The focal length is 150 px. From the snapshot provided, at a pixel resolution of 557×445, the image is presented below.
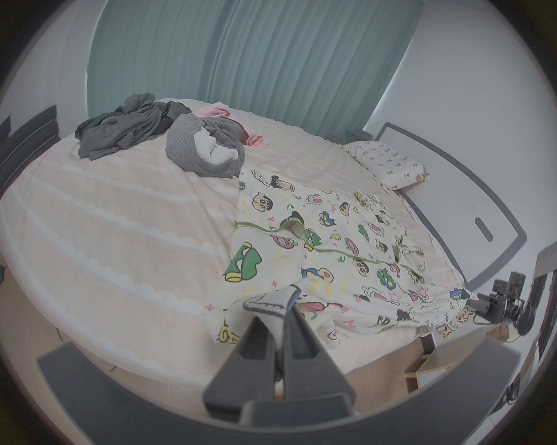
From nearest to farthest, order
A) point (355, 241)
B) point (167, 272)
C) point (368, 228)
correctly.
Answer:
point (167, 272) < point (355, 241) < point (368, 228)

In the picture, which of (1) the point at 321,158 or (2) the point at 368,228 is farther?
(1) the point at 321,158

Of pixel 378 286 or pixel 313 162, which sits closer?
pixel 378 286

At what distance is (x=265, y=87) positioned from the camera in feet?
3.610

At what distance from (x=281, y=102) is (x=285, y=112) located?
102mm

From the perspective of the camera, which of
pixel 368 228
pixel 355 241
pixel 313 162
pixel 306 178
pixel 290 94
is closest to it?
pixel 355 241

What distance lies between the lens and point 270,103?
4.005 ft

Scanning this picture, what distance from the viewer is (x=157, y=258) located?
15.2 cm

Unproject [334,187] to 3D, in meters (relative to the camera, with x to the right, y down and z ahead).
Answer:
(0.185, -0.114, 0.470)

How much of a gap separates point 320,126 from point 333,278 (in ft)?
5.720

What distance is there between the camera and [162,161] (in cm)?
27.8

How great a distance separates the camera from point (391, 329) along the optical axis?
0.616 feet

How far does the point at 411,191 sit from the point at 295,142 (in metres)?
0.906

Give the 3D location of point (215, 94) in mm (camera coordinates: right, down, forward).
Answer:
(-578, -1204, 1079)

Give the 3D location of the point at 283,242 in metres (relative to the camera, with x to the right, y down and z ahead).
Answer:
(0.008, 0.026, 0.198)

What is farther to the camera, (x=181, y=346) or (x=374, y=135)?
(x=374, y=135)

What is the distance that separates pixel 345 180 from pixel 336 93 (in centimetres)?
132.3

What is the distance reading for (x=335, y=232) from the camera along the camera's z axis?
0.973 ft

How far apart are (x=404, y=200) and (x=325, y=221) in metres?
0.919

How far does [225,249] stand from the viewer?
19.3 cm

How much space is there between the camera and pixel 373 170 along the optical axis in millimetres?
883

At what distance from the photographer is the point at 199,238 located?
19.2cm

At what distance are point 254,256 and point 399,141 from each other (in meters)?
1.516
